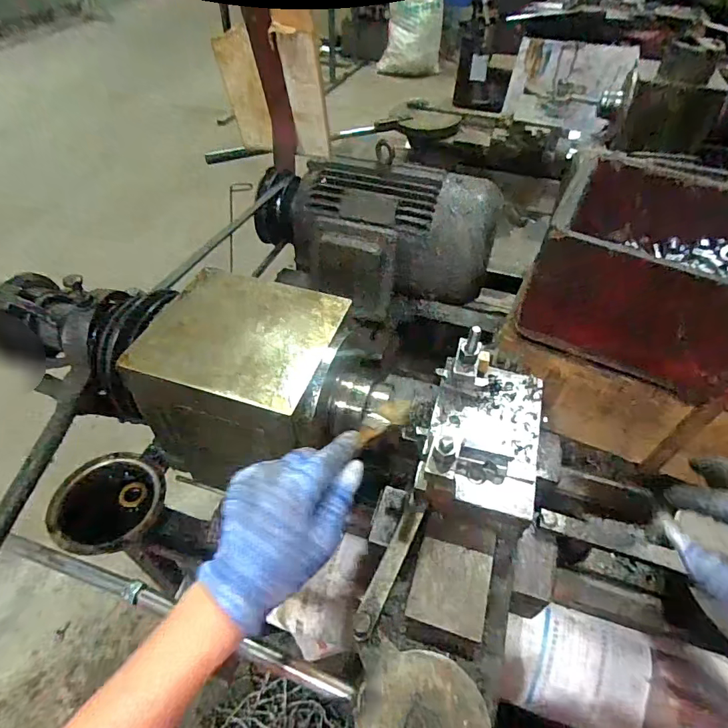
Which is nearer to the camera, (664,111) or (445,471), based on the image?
(445,471)

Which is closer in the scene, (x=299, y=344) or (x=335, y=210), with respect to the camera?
(x=299, y=344)

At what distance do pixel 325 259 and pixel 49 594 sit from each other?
1162 mm

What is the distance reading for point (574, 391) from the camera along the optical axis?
64.0cm

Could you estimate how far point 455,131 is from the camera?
49.01 inches

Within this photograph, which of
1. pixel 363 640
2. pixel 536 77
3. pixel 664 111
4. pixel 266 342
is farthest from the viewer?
pixel 536 77

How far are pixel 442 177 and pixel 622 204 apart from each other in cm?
26.5

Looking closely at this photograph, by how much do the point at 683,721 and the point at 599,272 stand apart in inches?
18.39

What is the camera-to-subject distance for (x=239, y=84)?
838mm

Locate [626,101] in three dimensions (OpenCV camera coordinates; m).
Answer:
(0.595, -0.595, 1.043)

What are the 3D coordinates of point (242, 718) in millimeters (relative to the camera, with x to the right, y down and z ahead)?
(-268, 785, 1020)

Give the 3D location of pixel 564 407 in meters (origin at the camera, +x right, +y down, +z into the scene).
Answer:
(0.289, 0.062, 0.665)

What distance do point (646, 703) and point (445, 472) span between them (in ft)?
1.093

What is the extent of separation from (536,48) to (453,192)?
7.585 ft

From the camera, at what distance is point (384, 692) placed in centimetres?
35.9

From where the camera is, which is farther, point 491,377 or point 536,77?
point 536,77

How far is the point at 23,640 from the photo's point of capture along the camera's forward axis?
1.126 meters

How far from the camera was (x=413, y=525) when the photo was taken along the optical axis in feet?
1.445

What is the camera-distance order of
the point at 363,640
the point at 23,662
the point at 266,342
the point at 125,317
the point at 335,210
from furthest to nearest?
the point at 23,662 > the point at 335,210 > the point at 125,317 > the point at 266,342 > the point at 363,640

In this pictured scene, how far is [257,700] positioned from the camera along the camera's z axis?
1.048m

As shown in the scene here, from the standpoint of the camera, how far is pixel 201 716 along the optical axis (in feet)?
3.370

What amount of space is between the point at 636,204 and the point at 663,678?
59.2cm

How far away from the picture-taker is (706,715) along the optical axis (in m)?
0.455
